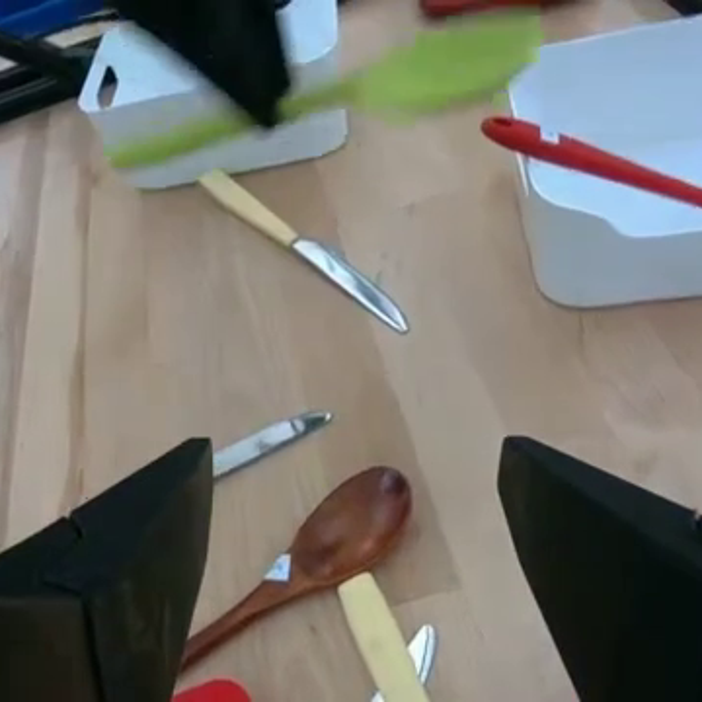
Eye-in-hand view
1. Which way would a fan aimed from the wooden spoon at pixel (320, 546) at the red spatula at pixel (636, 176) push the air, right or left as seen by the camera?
right
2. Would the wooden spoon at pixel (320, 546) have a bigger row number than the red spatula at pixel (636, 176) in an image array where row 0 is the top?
yes
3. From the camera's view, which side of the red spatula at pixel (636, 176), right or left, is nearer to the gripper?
left
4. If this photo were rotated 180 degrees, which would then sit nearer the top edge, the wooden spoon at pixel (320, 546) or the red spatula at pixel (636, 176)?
the wooden spoon
